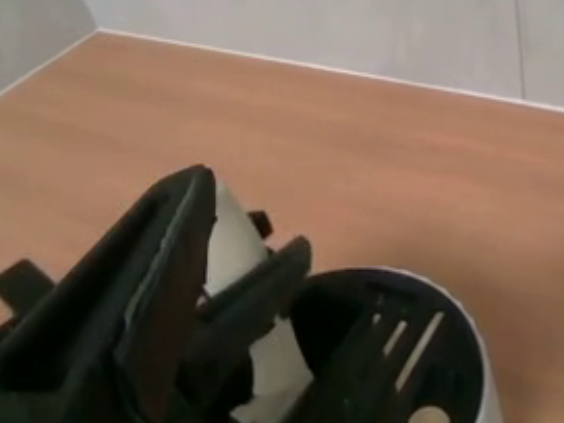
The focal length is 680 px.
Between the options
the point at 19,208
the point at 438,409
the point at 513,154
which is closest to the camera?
the point at 438,409

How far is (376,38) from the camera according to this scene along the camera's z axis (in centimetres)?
86.0

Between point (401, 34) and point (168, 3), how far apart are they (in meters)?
0.425

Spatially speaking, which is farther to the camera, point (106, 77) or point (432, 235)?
point (106, 77)

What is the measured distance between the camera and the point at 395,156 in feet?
2.544

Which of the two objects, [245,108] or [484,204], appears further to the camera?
[245,108]

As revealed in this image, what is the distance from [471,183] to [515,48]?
0.166m

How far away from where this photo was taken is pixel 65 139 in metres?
1.038

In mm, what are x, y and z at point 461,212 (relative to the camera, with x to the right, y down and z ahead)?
(183, 1, 670)

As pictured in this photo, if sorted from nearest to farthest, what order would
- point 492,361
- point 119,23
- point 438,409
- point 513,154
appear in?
point 438,409, point 492,361, point 513,154, point 119,23

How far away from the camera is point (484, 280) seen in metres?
0.596

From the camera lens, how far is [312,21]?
92.0 cm

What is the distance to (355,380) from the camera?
32.8 centimetres

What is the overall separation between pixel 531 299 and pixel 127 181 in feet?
1.773

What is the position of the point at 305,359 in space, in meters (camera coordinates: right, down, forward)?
(0.014, 0.078, 0.360)

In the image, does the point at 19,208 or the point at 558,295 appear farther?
the point at 19,208

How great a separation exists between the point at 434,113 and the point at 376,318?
0.516m

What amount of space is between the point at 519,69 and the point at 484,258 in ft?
0.837

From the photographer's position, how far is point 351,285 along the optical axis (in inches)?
14.33

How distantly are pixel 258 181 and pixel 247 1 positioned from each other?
305mm

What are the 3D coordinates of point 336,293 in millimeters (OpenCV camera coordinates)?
(31, 44, 363)

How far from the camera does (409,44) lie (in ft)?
2.712

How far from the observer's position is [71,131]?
104.8cm
